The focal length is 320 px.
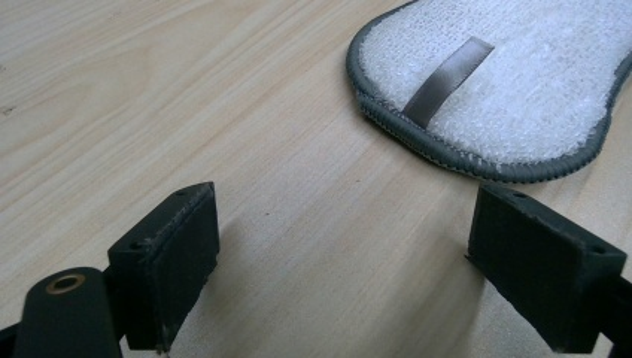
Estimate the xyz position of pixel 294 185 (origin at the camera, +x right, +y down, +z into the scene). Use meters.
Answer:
(-0.007, 0.003, 0.113)

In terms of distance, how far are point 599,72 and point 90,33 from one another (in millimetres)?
217

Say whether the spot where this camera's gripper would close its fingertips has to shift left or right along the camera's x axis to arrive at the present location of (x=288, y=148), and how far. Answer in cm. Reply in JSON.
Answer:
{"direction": "left", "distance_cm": 2.0}

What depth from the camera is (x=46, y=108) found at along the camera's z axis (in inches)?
5.11

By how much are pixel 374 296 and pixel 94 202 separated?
0.098 meters

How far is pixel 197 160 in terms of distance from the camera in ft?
0.387

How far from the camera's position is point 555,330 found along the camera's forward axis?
0.211 ft

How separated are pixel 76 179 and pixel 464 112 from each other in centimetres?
13.9

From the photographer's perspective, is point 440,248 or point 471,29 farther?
point 471,29

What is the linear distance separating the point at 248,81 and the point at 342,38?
4.9 centimetres

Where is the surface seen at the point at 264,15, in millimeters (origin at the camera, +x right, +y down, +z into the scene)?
(-25, -80, 158)

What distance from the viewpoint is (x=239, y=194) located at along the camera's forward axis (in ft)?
0.366

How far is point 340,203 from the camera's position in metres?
0.110

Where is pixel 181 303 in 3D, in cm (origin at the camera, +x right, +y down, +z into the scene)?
(-2.8, 2.6, 6.7)

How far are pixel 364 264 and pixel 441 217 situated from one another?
0.031 m

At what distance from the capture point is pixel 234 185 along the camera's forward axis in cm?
11.3

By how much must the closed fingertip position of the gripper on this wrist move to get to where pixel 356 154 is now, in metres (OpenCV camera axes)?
(0.005, -0.015, 0.007)

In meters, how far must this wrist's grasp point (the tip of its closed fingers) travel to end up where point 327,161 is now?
0.015

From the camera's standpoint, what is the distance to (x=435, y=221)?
10.7 cm

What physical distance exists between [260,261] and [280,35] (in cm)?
10.6

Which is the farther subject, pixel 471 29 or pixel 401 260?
pixel 471 29

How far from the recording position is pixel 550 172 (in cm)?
10.5

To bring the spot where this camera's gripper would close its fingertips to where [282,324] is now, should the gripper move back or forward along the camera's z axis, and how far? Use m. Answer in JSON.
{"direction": "back", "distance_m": 0.020}

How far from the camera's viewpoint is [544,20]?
0.130 m
